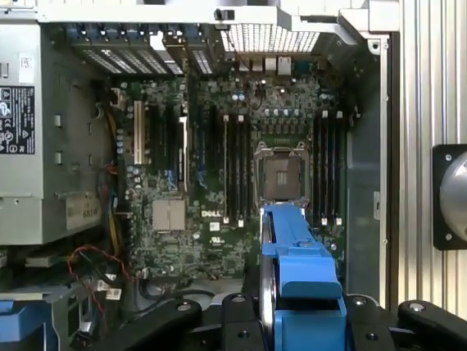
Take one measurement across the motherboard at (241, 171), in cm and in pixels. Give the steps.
True span: about 31.2 cm
Edge pixels: (124, 179), (345, 165)
Span in the image = sqrt((345 - 124)^2 + (179 - 165)^2) = 221 px
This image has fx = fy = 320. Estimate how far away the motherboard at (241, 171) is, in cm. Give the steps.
Depth = focal length * true span / span in the image = 320 * 31.2 / 221 = 45.2 cm
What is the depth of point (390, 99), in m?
0.31
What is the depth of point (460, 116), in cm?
48.5
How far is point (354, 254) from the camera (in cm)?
42.5
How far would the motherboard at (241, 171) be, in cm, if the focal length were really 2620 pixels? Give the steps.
Depth = focal length * true span / span in the image = 2620 * 31.2 / 221 = 369.9 cm
